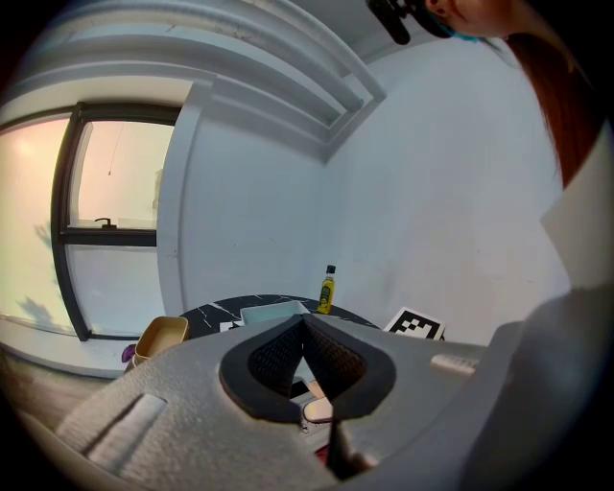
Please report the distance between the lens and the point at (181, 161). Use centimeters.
52.6 centimeters
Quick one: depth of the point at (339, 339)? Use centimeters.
7.0 centimeters
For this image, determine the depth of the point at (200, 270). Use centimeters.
70.5 centimeters
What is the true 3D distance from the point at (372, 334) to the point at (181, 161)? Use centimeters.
92.0 centimeters
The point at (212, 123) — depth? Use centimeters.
58.3 centimeters
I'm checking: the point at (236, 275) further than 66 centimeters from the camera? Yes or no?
yes
